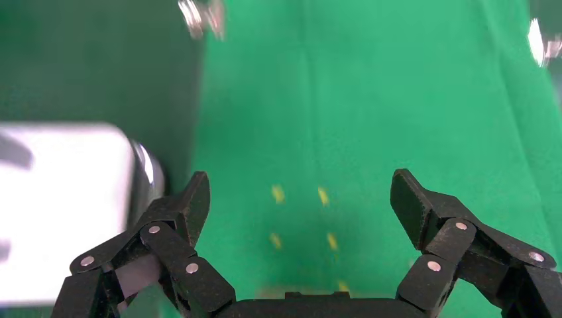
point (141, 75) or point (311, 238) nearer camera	point (311, 238)
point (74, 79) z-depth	50.4 centimeters
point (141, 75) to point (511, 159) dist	61.3 centimeters
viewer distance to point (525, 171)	42.5 centimeters
